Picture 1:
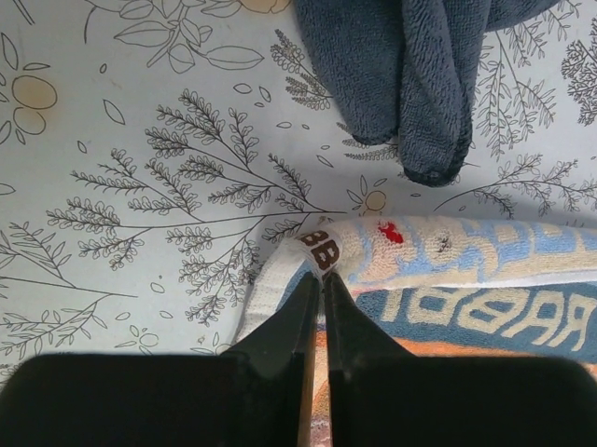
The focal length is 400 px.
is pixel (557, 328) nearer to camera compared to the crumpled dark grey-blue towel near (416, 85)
no
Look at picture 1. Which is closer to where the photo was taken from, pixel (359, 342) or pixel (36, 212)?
pixel (359, 342)
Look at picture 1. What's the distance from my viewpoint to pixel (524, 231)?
20.6 cm
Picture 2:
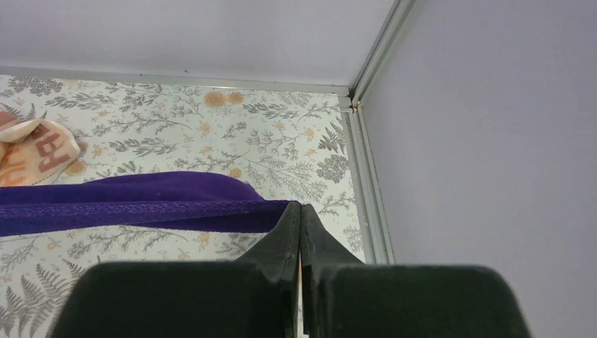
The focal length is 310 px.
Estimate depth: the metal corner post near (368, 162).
61.3 cm
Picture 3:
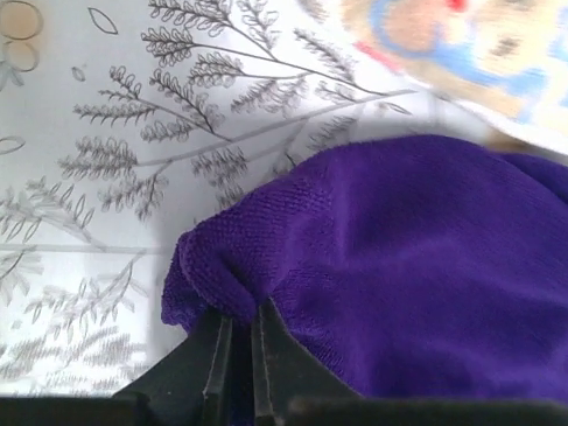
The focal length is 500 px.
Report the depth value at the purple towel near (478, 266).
19.6 cm
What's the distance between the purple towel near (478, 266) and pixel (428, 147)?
5.2 cm
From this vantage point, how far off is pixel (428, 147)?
18.0 cm
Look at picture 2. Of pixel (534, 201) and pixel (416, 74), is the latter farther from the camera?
yes
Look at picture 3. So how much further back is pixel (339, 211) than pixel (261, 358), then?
8.1 cm
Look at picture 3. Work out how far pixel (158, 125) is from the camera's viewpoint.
16.4 cm
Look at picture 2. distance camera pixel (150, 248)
45.4 cm
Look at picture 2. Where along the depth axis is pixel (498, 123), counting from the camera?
33.6 cm
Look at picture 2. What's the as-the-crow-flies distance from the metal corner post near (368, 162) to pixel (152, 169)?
39.4 cm
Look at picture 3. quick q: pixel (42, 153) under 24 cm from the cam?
yes
